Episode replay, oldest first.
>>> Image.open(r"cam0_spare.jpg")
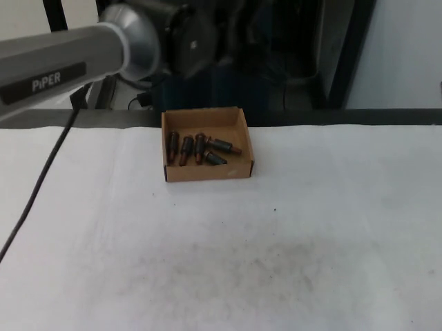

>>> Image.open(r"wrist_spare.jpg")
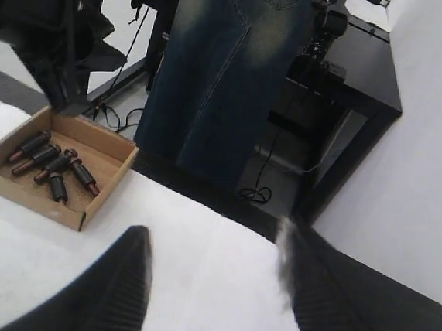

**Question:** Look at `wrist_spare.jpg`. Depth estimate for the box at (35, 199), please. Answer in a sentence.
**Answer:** From the lens, the box at (35, 199) is about 47.1 centimeters away.

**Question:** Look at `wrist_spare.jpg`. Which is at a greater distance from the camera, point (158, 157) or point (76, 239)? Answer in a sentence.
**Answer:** Of the two, point (158, 157) and point (76, 239), the farther is point (158, 157).

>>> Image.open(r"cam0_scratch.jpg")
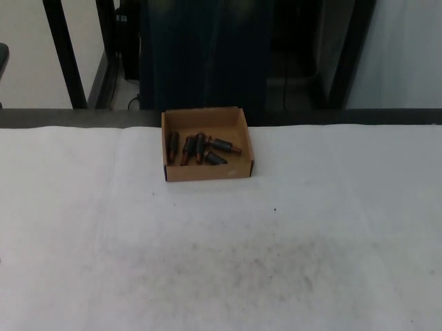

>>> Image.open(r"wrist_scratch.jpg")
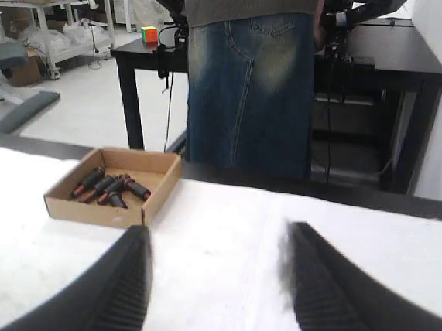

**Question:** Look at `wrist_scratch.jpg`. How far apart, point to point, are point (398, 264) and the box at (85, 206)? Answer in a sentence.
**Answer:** The real-world distance between point (398, 264) and the box at (85, 206) is approximately 41.0 centimeters.

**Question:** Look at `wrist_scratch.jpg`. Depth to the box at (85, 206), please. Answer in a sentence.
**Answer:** The z-distance from the camera to the box at (85, 206) is 52.1 centimeters.

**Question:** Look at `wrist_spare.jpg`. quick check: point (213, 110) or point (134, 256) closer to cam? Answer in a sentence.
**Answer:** Checking point (213, 110) against point (134, 256), the one with less depth is point (134, 256).

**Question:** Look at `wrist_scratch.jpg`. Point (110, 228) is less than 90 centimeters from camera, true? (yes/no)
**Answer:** Yes.

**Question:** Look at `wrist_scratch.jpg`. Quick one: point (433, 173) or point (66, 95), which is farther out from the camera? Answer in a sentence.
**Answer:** Of point (66, 95) and point (433, 173), the camera is farther from point (66, 95).

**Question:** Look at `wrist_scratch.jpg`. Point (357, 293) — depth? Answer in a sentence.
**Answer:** Relative to the camera, point (357, 293) sits at a depth of 8.0 centimeters.

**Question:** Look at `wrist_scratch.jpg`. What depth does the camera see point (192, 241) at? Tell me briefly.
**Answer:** The scene depth at point (192, 241) is 51.6 centimeters.

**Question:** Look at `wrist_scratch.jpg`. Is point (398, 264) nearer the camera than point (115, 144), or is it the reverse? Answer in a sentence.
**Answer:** Comparing point (398, 264) with point (115, 144), the nearer to the camera is point (398, 264).

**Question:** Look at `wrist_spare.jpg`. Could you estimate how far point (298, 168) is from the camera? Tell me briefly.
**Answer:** The scene depth at point (298, 168) is 203.9 centimeters.

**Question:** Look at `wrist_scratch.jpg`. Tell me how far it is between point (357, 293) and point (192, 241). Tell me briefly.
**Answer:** From point (357, 293) to point (192, 241) it is 44.9 centimeters.

